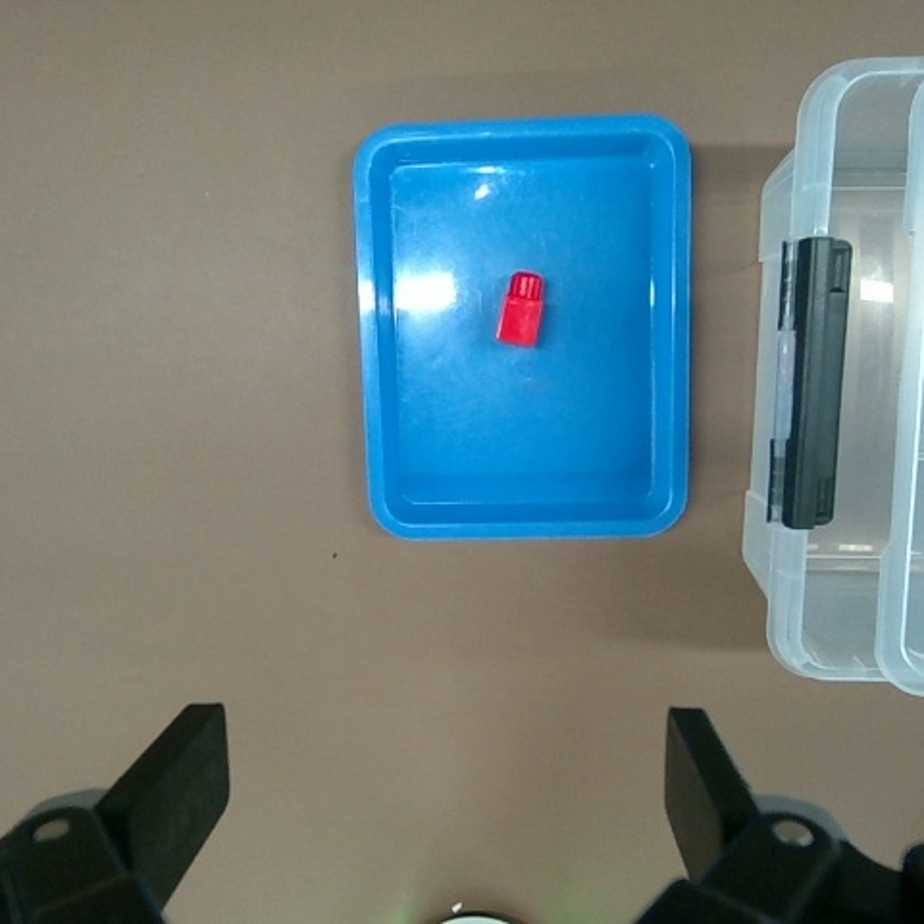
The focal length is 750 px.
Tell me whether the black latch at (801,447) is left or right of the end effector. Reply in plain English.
The black latch is positioned to the gripper's right.

